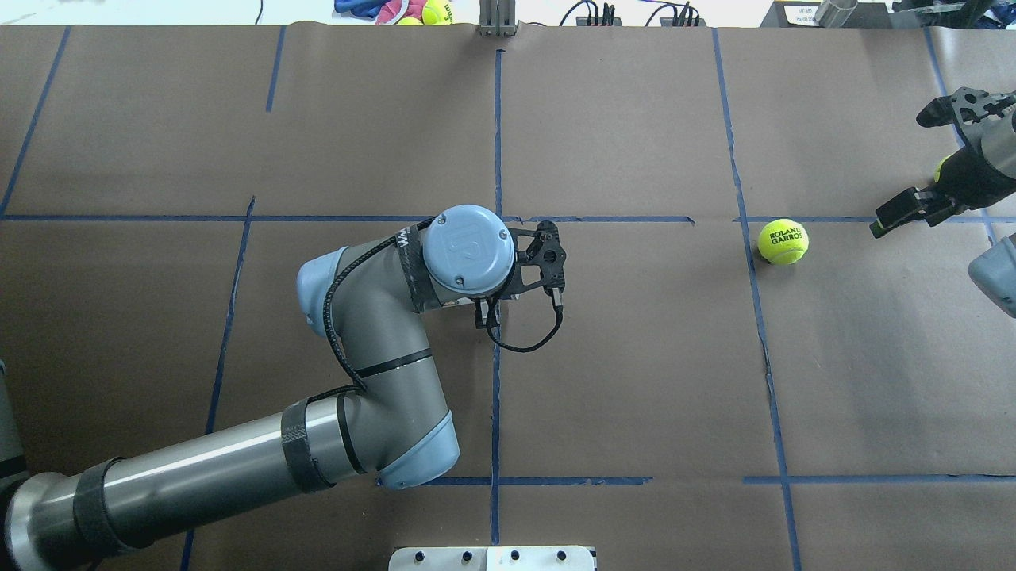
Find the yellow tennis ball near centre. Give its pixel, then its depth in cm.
(780, 241), 82.2 cm
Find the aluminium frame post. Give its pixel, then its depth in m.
(498, 17), 0.992 m
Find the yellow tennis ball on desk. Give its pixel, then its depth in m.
(433, 12), 1.116 m
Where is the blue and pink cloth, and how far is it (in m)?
(385, 10), 1.169 m
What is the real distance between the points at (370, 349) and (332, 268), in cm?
7.8
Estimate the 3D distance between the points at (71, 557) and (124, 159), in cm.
70.9
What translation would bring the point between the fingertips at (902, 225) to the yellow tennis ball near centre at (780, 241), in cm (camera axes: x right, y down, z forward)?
-15.2, 1.9, 4.0
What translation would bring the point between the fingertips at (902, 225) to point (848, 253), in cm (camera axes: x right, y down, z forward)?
-1.3, 3.3, 10.4
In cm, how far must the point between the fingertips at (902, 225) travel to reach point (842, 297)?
13.3
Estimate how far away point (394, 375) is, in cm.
48.1
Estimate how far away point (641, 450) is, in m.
0.769
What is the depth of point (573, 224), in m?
0.893
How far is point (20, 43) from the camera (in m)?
1.018
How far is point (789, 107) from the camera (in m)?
0.976
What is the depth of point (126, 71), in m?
0.988
